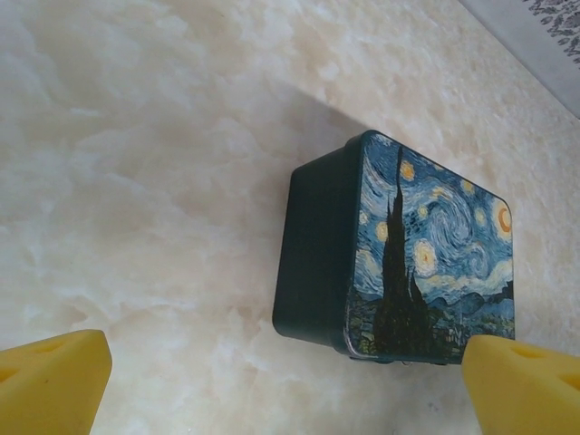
The distance between the camera and the point at (506, 91) comes out to 19.8 inches.
The z-distance from the camera to the point at (84, 382) is 3.3 inches.
Of the point at (488, 215) and the point at (230, 385), the one farther from the camera is the point at (488, 215).
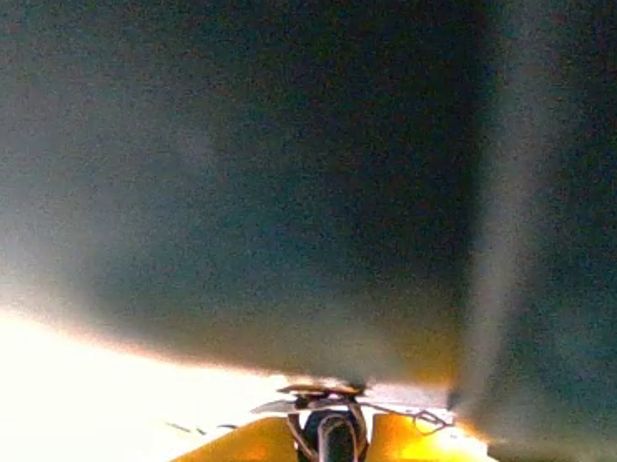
The distance between the camera and the point at (343, 446) comes out to 3.2 inches.
The z-distance from the camera to the point at (301, 432) is 3.4 inches.
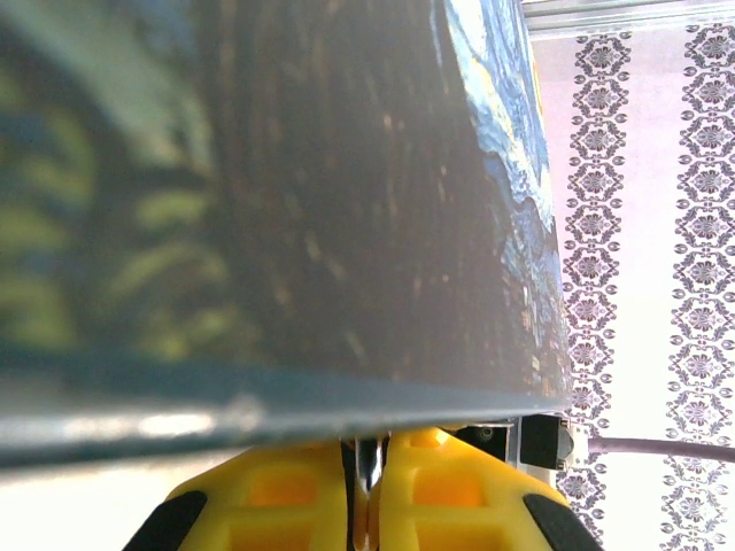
The distance between the camera and the point at (178, 529) comes out to 2.2 inches.
The z-distance from the camera to the point at (255, 467) is 2.8 inches.
